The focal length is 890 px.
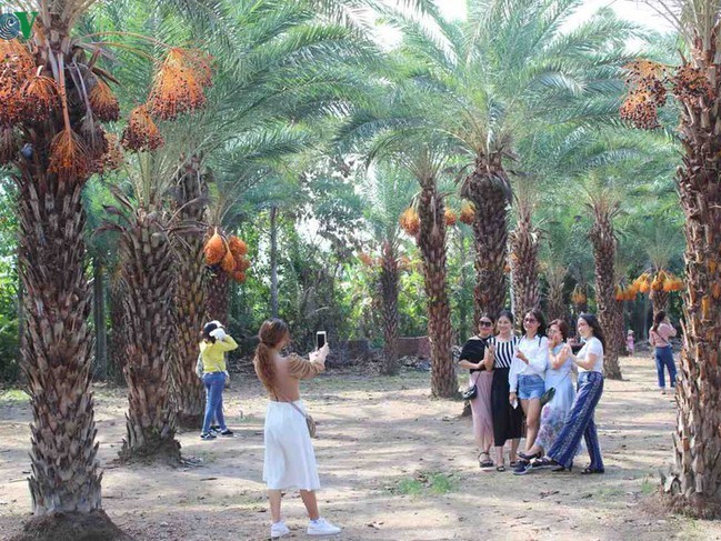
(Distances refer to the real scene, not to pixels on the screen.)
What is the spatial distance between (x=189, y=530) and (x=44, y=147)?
3308 mm

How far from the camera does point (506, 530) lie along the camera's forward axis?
23.2 ft

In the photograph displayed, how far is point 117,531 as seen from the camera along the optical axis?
22.8 ft

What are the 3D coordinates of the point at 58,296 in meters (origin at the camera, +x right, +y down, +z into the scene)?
(-2.32, 0.20, 6.87)

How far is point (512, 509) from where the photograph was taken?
775 centimetres

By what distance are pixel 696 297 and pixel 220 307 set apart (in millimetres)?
15533

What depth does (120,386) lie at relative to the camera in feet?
79.1

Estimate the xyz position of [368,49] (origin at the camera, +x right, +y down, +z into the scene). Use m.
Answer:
(0.12, -3.28, 13.22)

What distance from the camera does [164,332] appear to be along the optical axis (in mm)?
10870

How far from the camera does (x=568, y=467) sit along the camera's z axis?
30.3 feet

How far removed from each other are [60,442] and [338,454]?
207 inches

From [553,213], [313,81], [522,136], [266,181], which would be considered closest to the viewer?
[313,81]

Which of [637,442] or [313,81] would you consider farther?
[313,81]

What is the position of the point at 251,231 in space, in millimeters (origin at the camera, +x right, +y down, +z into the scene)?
(-4033, -1441, 33107)

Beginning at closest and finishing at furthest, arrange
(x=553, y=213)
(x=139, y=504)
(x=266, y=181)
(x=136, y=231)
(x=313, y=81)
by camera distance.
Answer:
(x=139, y=504)
(x=136, y=231)
(x=313, y=81)
(x=266, y=181)
(x=553, y=213)

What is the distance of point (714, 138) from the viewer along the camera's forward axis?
7091 millimetres

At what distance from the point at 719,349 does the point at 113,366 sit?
819 inches

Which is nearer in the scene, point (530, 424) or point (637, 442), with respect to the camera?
point (530, 424)

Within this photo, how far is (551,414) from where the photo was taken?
30.4ft

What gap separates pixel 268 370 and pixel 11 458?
663 centimetres

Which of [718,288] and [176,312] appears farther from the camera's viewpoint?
[176,312]

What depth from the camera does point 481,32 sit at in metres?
14.6

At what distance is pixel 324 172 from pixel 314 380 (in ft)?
28.9
